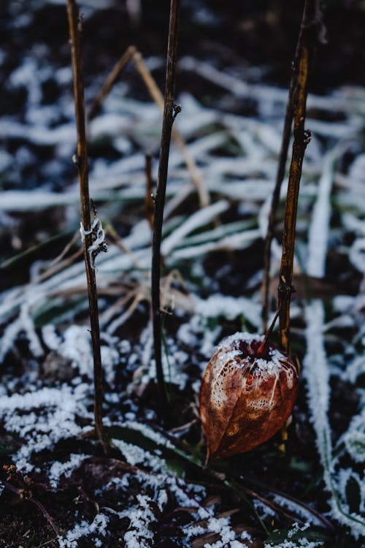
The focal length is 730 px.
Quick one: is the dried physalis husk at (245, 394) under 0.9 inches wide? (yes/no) No
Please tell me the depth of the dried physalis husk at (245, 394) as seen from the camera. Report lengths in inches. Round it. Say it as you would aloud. Eleven inches
